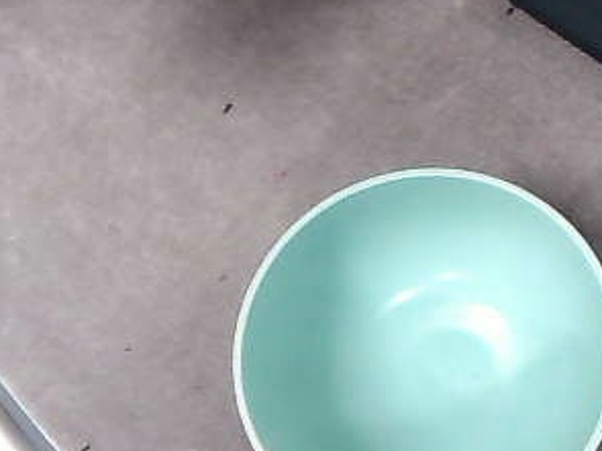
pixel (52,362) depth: 382 millimeters
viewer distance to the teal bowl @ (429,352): 328 millimeters
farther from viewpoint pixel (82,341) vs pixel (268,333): pixel (82,341)
